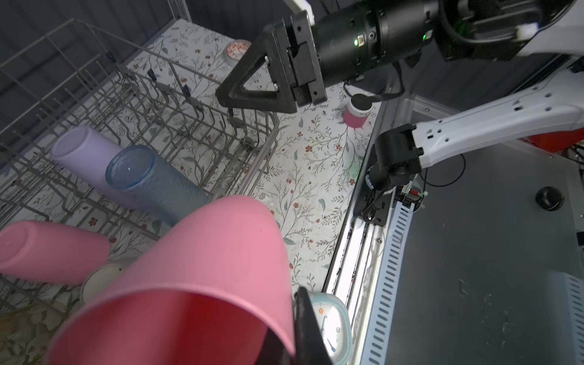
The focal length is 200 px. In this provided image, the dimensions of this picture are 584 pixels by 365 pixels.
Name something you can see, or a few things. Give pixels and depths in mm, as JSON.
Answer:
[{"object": "pink cup", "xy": [202, 268], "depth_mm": 60}]

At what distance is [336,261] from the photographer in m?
0.413

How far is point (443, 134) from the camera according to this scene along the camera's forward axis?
0.331 meters

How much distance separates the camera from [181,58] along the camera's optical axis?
607 mm

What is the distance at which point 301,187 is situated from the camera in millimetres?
471

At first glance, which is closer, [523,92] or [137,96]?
[523,92]

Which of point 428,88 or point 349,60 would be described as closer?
point 349,60

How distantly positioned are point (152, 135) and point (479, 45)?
1.949 ft

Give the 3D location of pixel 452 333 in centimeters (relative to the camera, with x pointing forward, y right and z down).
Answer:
(37.6, 29.6, 25.9)

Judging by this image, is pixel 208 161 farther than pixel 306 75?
Yes

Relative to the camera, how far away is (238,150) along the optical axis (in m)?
0.495

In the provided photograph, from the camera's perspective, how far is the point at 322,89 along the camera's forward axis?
0.177 m

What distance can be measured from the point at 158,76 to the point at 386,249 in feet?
2.359

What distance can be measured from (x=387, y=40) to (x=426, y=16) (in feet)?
0.113

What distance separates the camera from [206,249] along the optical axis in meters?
0.067

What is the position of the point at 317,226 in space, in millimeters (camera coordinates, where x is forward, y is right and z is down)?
(439, 54, 88)

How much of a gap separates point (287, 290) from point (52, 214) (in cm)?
58.4

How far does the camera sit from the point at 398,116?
57.5cm
